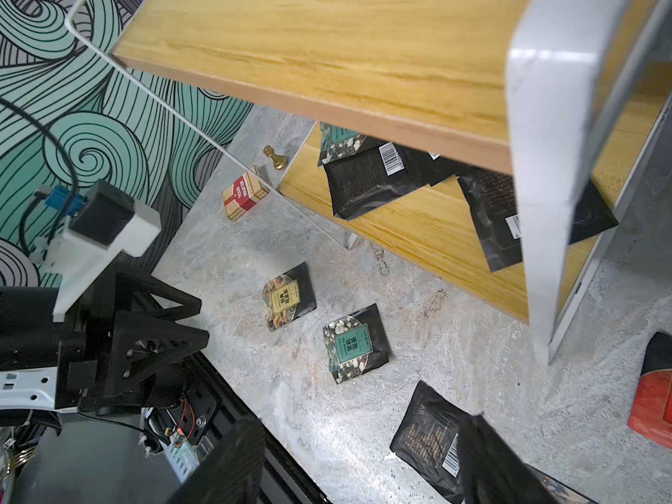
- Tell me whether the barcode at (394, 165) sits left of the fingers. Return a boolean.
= False
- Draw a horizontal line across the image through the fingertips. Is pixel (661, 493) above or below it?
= Below
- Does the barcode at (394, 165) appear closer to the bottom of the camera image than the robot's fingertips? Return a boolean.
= False
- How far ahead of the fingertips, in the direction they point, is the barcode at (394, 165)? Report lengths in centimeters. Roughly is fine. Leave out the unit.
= 22
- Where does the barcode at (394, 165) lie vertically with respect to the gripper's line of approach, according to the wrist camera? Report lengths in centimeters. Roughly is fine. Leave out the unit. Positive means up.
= 3
